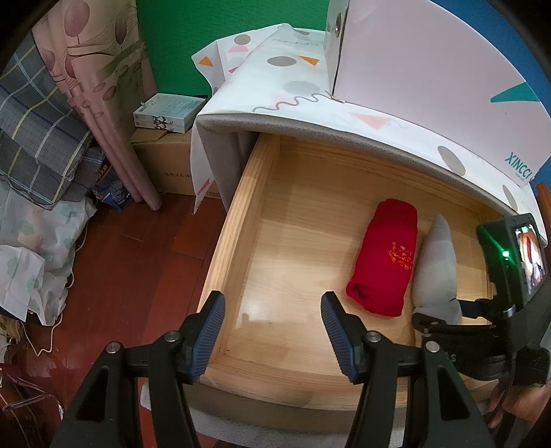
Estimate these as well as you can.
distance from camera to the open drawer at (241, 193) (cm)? 18.2 cm
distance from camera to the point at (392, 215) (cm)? 21.2 cm
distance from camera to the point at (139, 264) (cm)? 56.8 cm
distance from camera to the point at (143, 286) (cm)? 54.0 cm
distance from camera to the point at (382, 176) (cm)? 28.4 cm
